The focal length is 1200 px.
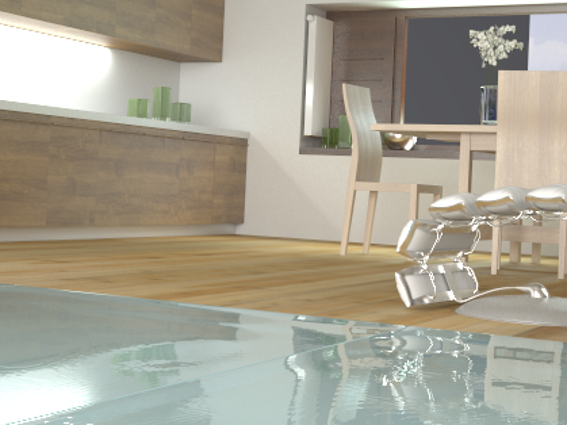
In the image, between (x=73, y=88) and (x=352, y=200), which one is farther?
(x=73, y=88)

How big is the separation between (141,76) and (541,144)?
389 centimetres

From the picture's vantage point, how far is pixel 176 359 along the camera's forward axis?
2634 mm

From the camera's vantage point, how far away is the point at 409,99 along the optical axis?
30.3 feet

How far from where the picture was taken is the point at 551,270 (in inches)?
265

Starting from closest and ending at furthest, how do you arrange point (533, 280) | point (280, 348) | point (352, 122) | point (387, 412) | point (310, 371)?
point (387, 412) < point (310, 371) < point (280, 348) < point (533, 280) < point (352, 122)

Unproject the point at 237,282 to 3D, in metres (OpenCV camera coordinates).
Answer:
(-0.19, 0.28, 4.80)

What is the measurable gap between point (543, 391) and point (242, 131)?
6869mm

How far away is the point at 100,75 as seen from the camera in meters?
8.58

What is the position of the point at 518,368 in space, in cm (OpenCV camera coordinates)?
(53, 35, 280)

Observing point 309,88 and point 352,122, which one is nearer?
point 352,122

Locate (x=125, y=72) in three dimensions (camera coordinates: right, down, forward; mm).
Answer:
(-1183, -1046, 8869)

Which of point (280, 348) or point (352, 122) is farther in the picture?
point (352, 122)

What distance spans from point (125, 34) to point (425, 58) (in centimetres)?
239

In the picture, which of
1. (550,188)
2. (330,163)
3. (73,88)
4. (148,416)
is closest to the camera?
(148,416)

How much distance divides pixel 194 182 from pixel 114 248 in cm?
201

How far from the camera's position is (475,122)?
29.6 feet

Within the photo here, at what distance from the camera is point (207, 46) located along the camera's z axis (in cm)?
921

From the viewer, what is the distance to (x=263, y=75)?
929 cm

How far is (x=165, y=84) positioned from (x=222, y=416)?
24.8 feet

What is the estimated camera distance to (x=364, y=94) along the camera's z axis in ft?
24.2

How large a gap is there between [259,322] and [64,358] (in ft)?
3.12

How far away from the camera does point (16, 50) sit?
303 inches
